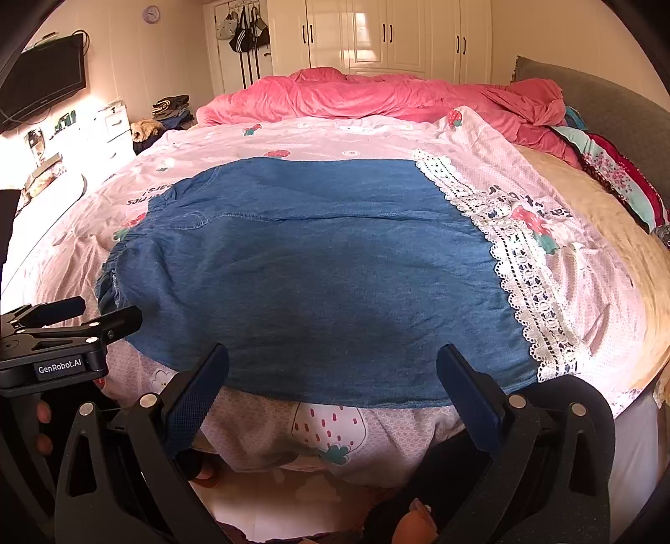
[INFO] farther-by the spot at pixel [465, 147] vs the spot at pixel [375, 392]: 34.9 centimeters
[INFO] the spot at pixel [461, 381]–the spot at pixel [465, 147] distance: 61.1 centimeters
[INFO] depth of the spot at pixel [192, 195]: 32.8 centimeters
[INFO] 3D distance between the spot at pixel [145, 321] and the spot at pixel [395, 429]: 22.2 centimeters
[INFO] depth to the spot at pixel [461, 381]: 8.3 centimeters
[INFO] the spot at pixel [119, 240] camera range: 29.0 centimeters
